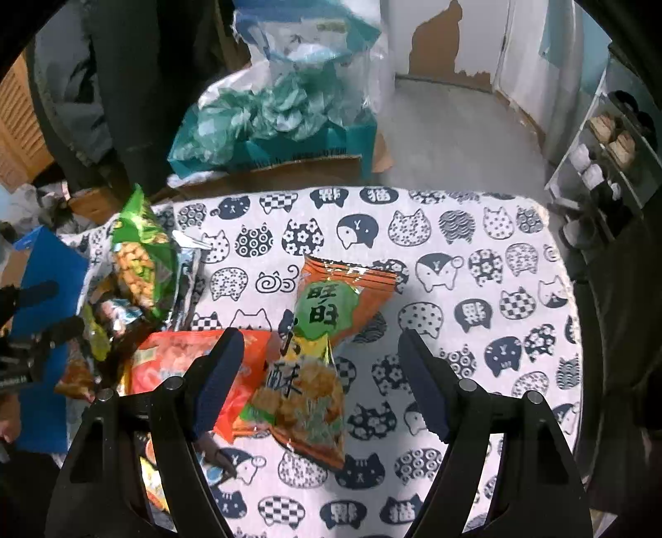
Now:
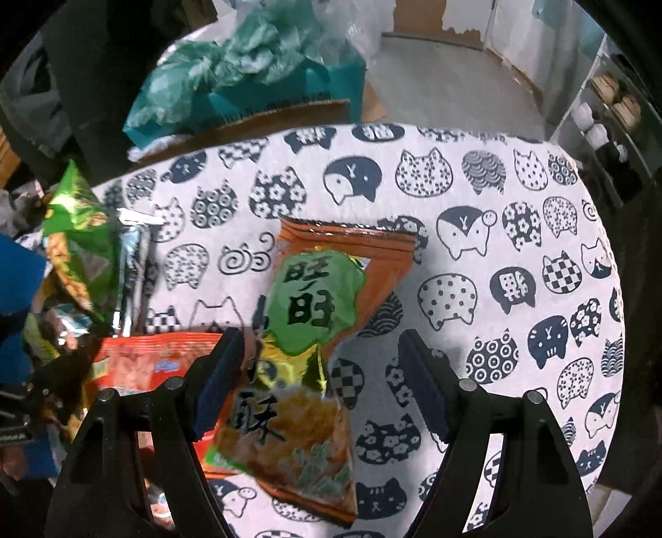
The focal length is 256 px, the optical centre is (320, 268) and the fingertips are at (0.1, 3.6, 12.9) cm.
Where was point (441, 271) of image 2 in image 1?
[416, 300]
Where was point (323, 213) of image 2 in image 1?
[335, 255]
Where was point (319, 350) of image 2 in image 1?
[328, 338]
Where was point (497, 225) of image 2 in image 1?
[464, 267]
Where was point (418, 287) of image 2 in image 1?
[398, 310]
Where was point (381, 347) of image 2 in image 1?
[369, 350]
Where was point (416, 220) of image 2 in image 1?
[401, 263]
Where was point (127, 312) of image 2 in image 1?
[179, 312]
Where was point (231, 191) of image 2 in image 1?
[268, 232]
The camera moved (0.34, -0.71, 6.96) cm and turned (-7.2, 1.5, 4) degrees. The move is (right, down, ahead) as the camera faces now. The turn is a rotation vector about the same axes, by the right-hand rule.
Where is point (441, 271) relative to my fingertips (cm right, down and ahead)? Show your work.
In image 1: (416, 300)
Lens distortion: too large to triangulate
Depth: about 15.3 cm
Right of the camera: about 7.9 cm
Down from the camera: about 0.2 cm
From the fingertips = (right, down, depth) - fingertips = (7.9, 0.2, 15.3) - (0.1, 3.6, 12.9) = (7.8, -3.4, 2.4) cm
Between the fingers? no
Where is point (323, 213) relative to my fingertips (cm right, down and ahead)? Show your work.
In image 1: (335, 255)
Lens distortion: small
With the camera's turn undone = (335, 255) rotated by (7.2, -1.5, -4) degrees = (326, 222)
Parallax in y = 222 - 213 = 9 px, too small to triangulate
Depth: about 16.9 cm
Right of the camera = (x - centre x) * depth / focal length = (323 - 320) * 16.9 / 256 = 0.2 cm
Down from the camera = (y - centre y) * depth / focal length = (213 - 268) * 16.9 / 256 = -3.6 cm
From the fingertips = (right, down, depth) - fingertips = (0.2, -3.6, 16.9) - (0.1, 3.6, 12.9) = (0.1, -7.2, 4.0) cm
Between the fingers? no
